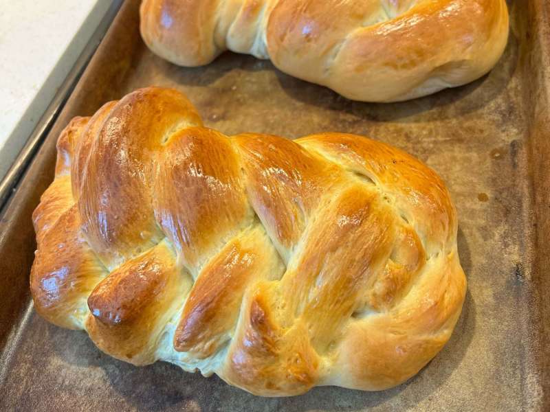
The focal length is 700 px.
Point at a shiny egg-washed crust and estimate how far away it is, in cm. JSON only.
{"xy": [247, 248], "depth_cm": 41.9}
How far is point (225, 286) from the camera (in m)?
0.410
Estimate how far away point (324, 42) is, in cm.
52.5
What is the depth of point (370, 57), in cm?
51.3
